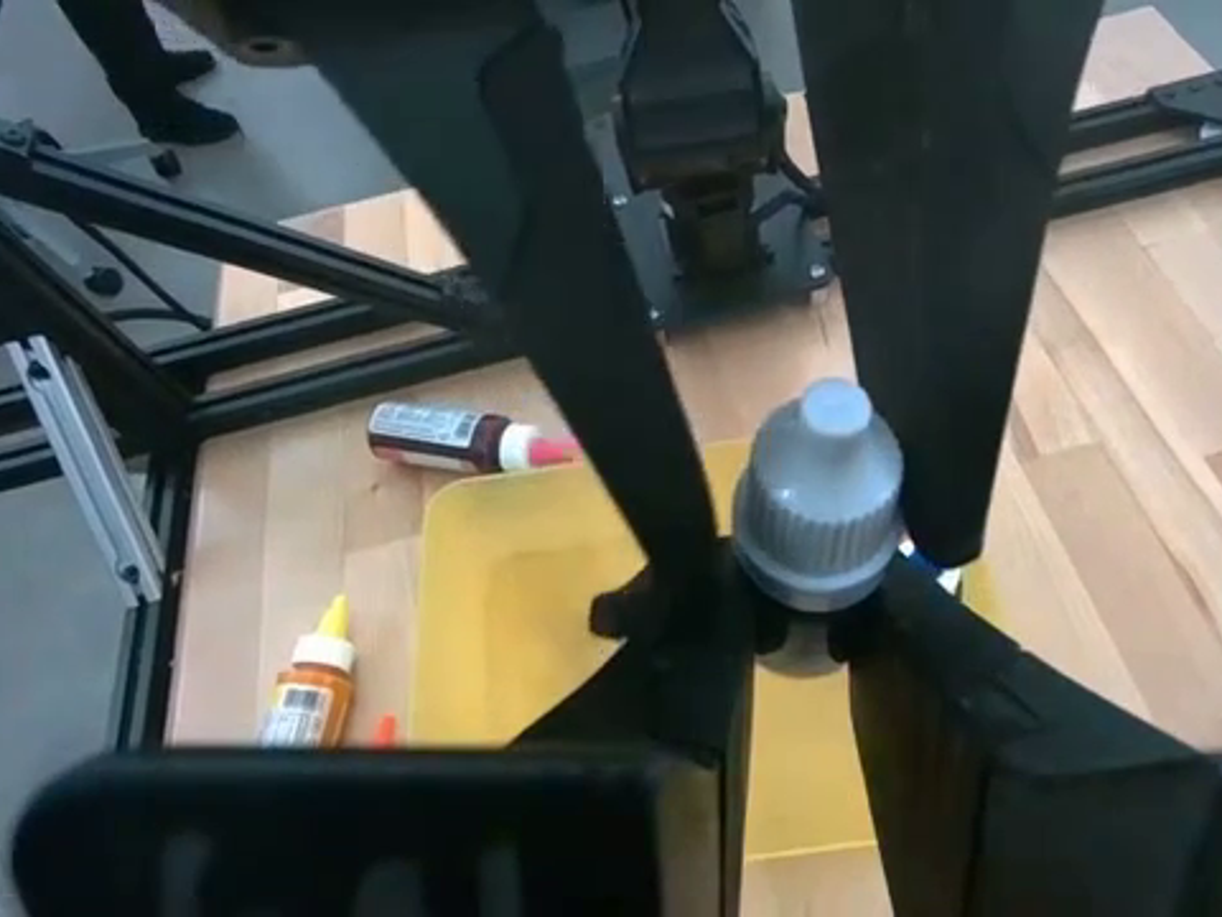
Question: If you guide a person facing the camera toward the small bottle at <304, 724> by clock directions, with 12 straight ahead, is it closer to 9 o'clock or 3 o'clock? Answer in JSON.
Answer: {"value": "3 o'clock"}

Question: When rendering a z-buffer whose values increase with distance from the camera, which has the larger value, the white cap at <818, 487> or the small bottle at <304, 724>? Answer in JSON.
Answer: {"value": "the small bottle"}

Question: In the camera's view, which way would the white cap at <818, 487> need to slide to line up with the small bottle at <304, 724>: right or left? Answer in JSON.
Answer: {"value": "left"}

